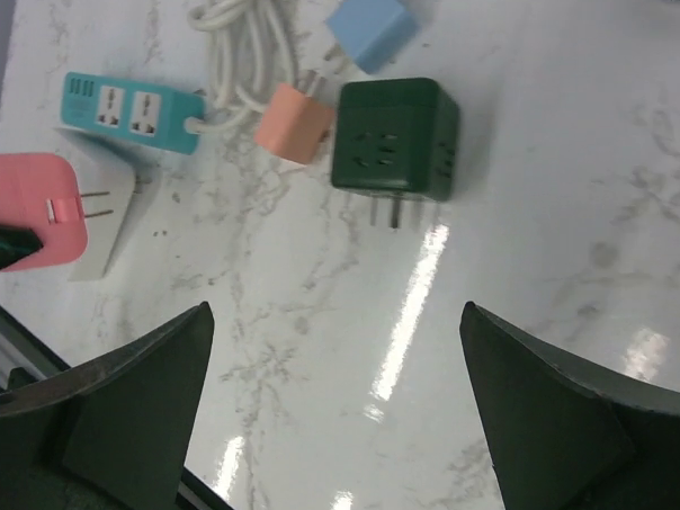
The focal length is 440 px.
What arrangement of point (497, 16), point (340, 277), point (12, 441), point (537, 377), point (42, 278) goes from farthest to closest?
point (42, 278) → point (340, 277) → point (497, 16) → point (537, 377) → point (12, 441)

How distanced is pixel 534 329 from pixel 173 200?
303 mm

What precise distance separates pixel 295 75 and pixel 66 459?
0.297m

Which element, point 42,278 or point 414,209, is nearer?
point 414,209

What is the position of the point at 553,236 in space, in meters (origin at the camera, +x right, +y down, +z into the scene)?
(0.115, -0.010, 0.236)

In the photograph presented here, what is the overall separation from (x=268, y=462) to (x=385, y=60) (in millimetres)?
299

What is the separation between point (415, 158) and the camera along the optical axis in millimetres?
216

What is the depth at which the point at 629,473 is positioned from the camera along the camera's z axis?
63 mm

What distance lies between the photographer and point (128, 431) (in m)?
0.092

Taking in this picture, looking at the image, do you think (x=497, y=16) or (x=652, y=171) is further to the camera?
(x=497, y=16)

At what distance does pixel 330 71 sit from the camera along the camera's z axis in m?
0.305

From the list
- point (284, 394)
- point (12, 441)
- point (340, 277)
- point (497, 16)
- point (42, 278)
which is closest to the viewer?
point (12, 441)

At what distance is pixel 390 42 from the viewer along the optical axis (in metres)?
0.264

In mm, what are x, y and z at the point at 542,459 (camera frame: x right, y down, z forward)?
(42, 43, 91)

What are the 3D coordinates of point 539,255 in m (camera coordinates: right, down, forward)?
(0.109, 0.000, 0.240)

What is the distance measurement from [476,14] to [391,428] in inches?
10.19

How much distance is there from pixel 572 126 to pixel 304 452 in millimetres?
272

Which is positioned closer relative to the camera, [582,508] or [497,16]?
[582,508]

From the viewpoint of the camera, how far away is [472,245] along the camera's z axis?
0.258 meters

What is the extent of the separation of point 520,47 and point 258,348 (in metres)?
0.266

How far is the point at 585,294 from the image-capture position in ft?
0.749

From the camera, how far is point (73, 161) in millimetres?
389

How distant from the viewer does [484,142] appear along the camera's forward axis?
254 mm
